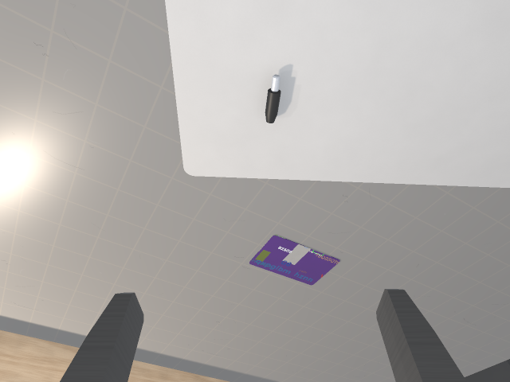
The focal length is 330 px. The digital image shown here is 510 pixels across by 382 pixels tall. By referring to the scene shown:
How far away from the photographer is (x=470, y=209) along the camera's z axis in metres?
0.32

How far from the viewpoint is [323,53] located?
22.3cm

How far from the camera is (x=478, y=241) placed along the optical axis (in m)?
0.34

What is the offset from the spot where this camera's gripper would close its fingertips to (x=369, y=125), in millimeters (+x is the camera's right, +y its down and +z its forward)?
(87, -90, 142)

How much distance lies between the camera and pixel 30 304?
0.42 meters

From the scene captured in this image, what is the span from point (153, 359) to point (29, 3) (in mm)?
497

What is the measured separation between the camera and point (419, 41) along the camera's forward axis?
218mm

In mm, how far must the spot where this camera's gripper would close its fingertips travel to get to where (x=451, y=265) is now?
339

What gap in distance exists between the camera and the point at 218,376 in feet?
1.85

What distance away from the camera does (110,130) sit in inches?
10.25

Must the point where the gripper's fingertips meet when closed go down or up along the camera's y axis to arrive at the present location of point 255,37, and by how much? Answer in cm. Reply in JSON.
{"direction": "up", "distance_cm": 13.9}

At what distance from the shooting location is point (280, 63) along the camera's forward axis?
227mm

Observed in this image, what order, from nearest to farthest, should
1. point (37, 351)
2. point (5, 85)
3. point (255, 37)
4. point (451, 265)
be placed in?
point (255, 37) → point (5, 85) → point (451, 265) → point (37, 351)

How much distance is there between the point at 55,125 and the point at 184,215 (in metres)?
0.13

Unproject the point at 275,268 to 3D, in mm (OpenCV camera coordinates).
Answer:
(23, 87, 373)

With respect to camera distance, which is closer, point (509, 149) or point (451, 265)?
point (509, 149)

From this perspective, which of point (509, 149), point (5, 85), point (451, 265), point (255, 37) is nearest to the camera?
point (255, 37)

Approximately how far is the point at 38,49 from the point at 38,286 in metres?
0.29

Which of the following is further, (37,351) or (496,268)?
(37,351)

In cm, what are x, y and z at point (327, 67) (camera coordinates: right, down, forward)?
(5.0, -8.5, 22.9)

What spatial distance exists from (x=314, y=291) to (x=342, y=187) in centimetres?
16.3

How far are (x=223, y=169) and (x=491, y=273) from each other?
0.33 m

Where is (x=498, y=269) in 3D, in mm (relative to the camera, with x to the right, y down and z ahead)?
(274, 88, 376)

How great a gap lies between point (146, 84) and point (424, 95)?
200 millimetres

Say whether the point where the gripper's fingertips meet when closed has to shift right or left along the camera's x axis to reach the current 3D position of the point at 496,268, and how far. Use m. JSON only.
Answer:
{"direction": "right", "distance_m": 0.270}

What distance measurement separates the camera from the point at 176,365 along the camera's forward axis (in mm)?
539
